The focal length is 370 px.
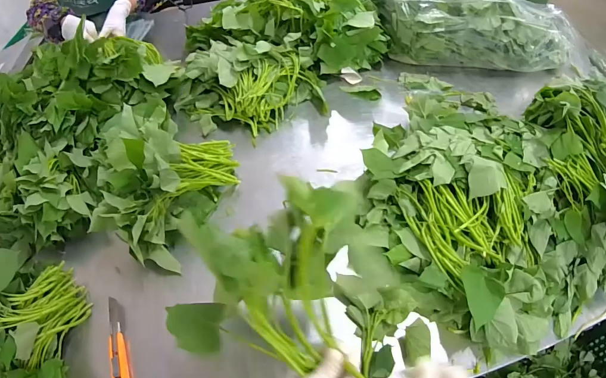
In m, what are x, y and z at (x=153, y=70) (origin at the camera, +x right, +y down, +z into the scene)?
(-0.332, -0.261, 0.725)

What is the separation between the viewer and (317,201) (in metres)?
0.359

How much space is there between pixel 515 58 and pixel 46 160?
1.157 m

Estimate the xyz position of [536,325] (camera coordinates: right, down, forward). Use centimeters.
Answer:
(33.6, 19.5, 42.5)

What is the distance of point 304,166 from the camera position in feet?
2.328

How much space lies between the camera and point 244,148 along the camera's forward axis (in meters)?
0.749

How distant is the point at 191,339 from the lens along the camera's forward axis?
34.4cm

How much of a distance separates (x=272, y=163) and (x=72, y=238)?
0.426 metres

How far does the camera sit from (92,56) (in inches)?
24.49

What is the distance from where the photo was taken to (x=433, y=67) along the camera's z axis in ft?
3.019

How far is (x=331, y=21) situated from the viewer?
2.439 ft

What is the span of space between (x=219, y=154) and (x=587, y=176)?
0.622 metres

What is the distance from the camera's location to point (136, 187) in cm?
52.2

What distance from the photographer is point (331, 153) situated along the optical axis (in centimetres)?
76.5

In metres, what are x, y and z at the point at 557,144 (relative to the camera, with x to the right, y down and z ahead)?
(0.418, -0.084, 0.499)

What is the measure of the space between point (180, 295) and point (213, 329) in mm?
202
